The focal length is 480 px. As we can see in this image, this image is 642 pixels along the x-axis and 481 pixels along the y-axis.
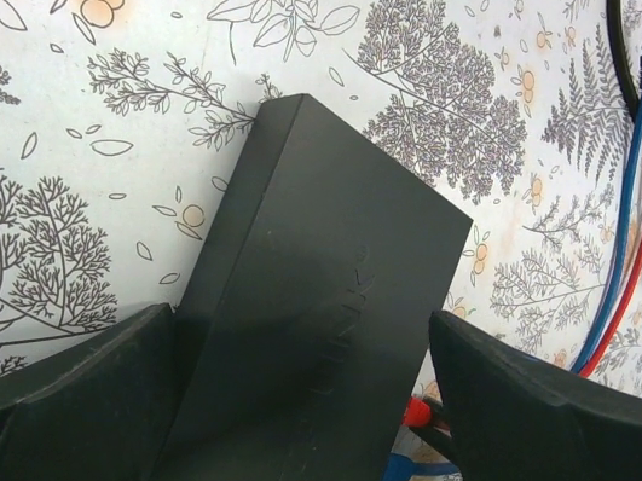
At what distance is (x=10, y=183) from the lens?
120mm

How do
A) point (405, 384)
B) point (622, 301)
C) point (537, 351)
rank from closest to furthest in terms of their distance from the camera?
1. point (405, 384)
2. point (537, 351)
3. point (622, 301)

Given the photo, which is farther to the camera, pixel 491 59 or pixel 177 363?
pixel 491 59

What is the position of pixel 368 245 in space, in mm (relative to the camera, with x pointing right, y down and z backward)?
(16, 2, -165)

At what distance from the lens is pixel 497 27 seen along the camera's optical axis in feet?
0.78

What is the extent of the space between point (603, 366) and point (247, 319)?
35.8 cm

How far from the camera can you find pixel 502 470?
94 mm

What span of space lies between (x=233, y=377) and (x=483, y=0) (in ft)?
0.67

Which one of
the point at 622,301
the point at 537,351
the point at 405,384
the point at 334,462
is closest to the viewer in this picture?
the point at 334,462

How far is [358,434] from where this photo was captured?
173 mm

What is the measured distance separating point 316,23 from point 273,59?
2.3 cm

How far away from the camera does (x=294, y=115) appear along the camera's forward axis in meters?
0.14

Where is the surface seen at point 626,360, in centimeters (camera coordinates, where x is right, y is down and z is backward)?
(26.7, 10.5, -41.4)

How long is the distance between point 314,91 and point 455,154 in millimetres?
87

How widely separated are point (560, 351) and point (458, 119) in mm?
196

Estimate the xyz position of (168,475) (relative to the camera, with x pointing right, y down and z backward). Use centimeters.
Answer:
(-4.3, 6.6, -12.8)

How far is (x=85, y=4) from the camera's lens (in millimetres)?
126

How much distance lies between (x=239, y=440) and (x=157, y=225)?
0.232 feet

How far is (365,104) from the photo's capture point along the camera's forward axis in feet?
0.63

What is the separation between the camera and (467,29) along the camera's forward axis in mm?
225

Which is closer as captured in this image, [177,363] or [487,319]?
[177,363]

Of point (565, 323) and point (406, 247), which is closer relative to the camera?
point (406, 247)

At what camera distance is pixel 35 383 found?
8.2 cm
